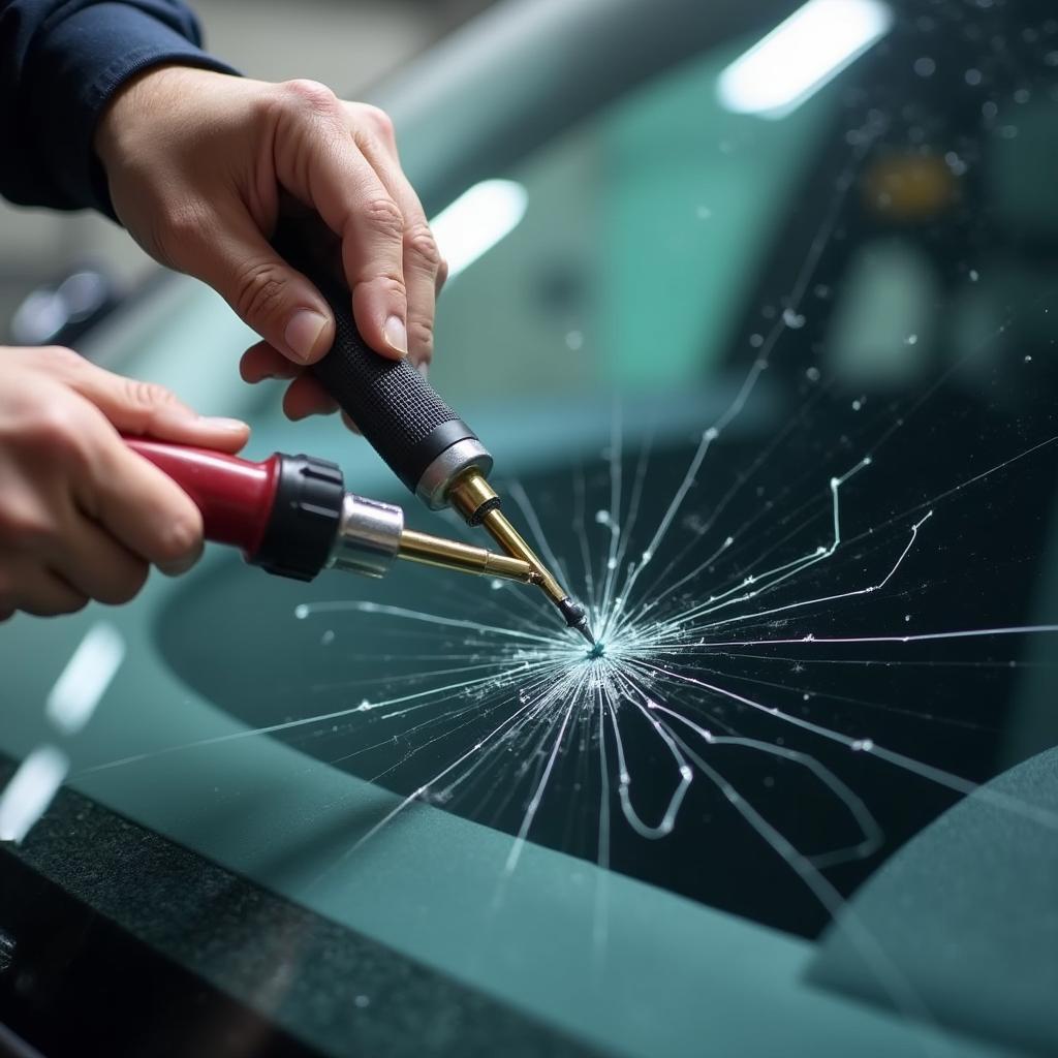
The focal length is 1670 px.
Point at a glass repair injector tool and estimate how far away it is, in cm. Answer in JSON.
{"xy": [408, 455], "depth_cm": 51.6}
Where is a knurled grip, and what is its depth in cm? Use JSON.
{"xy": [377, 383], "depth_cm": 52.7}
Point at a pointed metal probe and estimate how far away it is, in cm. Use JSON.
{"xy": [512, 541], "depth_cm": 51.7}
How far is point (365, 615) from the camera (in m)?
0.563
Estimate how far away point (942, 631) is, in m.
0.484
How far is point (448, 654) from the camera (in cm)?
53.3
